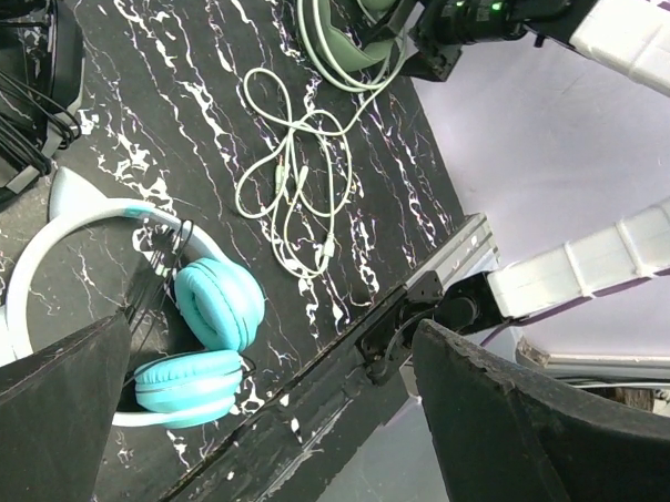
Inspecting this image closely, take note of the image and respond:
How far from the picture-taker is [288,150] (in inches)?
22.11

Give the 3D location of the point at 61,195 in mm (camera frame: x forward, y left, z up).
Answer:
(365, 222, 45)

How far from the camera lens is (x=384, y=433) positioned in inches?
23.98

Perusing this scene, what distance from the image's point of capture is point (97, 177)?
1.297 ft

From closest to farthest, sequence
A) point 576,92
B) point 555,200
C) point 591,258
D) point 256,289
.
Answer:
point 256,289, point 591,258, point 576,92, point 555,200

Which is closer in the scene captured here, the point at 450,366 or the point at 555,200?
the point at 450,366

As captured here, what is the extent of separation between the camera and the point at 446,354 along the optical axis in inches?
4.74

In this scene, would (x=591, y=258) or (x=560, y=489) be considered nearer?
(x=560, y=489)

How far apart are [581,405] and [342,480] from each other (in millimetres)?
522

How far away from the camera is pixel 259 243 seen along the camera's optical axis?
1.683 ft

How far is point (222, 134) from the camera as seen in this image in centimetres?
49.9

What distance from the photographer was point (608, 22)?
47.9 cm

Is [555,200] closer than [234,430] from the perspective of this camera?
No

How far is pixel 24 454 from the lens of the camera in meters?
0.081

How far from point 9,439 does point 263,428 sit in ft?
1.421

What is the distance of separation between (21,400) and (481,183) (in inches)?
32.22

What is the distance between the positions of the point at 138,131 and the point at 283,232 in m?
0.188

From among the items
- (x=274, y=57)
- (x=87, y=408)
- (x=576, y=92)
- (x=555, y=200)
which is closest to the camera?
(x=87, y=408)

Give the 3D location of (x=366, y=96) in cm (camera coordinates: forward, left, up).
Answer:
(68.5, -4.2, 21.5)

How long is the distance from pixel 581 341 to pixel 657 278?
0.167 metres

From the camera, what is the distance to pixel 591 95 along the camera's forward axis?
683mm

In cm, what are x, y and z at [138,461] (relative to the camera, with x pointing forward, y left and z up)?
(38.4, 16.7, -17.9)

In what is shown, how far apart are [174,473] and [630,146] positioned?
0.688m
